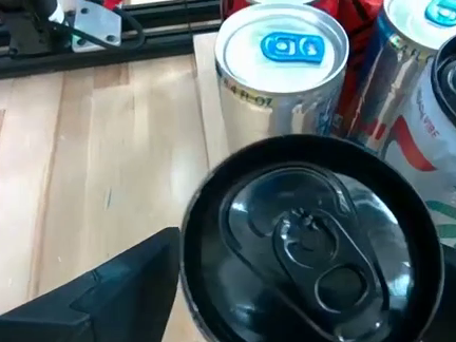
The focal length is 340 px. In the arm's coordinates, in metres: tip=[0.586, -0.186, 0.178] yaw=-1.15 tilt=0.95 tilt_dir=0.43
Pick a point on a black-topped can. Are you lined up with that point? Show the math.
Black-topped can: pixel (312, 260)
Going straight down, the gripper lands at: (293, 244)
Offset right in the picture ≈ 0.002 m
Offset up in the picture ≈ -0.015 m
Picture right, in the arm's axes = (cos(yaw), sin(yaw)) = (cos(-1.15), sin(-1.15)) = (0.408, -0.913)
Picture up, in the arm's axes = (-sin(yaw), cos(yaw)) = (0.913, 0.408)
Move = offset right × picture right + offset up × picture up = 0.002 × (0.408, -0.913) + (-0.015) × (0.913, 0.408) = (-0.013, -0.008) m
Goal = tip + move = (0.586, -0.186) + (-0.013, -0.008) = (0.573, -0.194) m
Length of the move = √((-0.013)² + (-0.008)²) = 0.015 m
Lined up (within 0.02 m)? 0.015 < 0.02, so yes
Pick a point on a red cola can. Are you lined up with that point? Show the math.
Red cola can: pixel (360, 30)
Going straight down, the gripper lands at: (293, 244)
Offset right in the picture ≈ 0.042 m
Offset up in the picture ≈ 0.123 m
Picture right, in the arm's axes = (cos(yaw), sin(yaw)) = (cos(-1.15), sin(-1.15)) = (0.408, -0.913)
Picture up, in the arm's axes = (-sin(yaw), cos(yaw)) = (0.913, 0.408)
Move = offset right × picture right + offset up × picture up = 0.042 × (0.408, -0.913) + 0.123 × (0.913, 0.408) = (0.129, 0.012) m
Goal = tip + move = (0.586, -0.186) + (0.129, 0.012) = (0.715, -0.174) m
Length of the move = √(0.129² + 0.012²) = 0.130 m
Lined up (within 0.02 m)? 0.130 ≥ 0.02, so no
